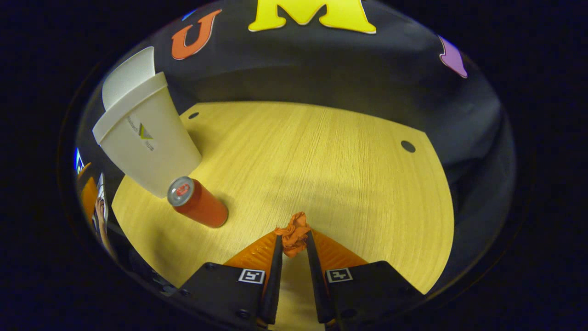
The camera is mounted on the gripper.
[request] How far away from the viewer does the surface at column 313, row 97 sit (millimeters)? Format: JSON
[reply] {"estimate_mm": 417}
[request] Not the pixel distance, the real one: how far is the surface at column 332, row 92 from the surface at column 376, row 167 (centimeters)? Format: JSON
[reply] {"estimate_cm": 28.1}
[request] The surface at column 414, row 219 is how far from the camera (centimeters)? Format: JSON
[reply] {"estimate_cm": 21.8}
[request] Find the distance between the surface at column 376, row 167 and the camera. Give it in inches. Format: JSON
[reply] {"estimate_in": 12.0}
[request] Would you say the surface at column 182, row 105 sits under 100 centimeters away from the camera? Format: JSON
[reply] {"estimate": true}
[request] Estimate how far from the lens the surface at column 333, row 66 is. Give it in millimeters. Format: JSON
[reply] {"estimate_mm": 294}
